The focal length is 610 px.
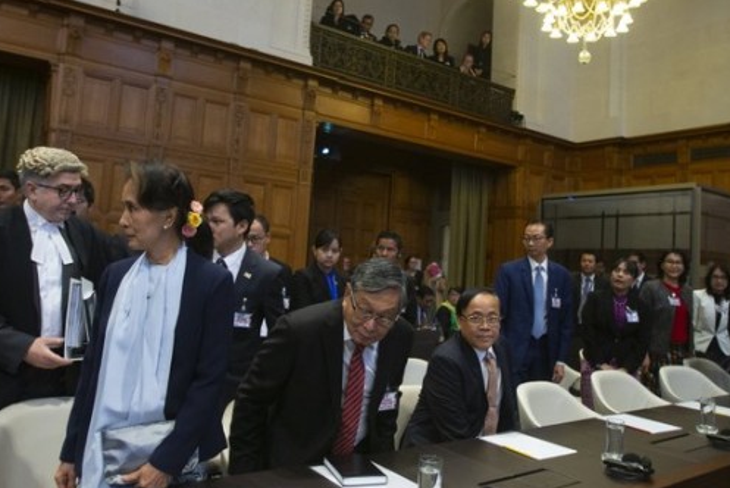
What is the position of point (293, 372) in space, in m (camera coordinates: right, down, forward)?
(-0.23, 0.42, 2.02)

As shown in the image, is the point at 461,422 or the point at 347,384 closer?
the point at 347,384

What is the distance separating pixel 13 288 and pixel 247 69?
592 cm

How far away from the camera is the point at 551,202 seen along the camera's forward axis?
10.8 meters

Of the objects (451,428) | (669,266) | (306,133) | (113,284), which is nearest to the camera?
(113,284)

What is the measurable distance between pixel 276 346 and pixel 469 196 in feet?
30.0

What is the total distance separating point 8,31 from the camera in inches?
243

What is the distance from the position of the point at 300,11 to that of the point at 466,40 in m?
6.03

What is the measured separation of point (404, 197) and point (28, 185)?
9787mm

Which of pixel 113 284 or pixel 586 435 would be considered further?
pixel 586 435

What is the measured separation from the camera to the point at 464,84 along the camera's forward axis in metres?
10.0

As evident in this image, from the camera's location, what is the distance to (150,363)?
171cm

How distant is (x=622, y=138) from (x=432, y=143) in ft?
12.8

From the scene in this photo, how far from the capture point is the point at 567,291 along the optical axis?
4.45 m

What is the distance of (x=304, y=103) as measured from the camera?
811 centimetres

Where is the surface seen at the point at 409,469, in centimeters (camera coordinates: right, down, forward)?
(13, 68, 187)

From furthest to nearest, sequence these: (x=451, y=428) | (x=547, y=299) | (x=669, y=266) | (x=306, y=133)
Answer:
(x=306, y=133)
(x=669, y=266)
(x=547, y=299)
(x=451, y=428)

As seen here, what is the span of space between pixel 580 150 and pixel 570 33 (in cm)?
492

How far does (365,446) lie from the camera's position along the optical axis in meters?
2.16

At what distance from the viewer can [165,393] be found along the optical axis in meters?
1.73

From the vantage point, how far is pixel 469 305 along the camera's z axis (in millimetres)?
2588

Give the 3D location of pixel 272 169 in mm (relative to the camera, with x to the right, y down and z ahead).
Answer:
(-1181, -959, 7811)
